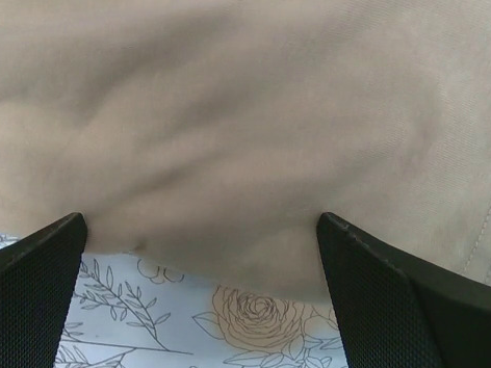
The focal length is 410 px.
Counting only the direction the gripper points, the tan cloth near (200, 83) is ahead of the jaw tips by 1.3 in.
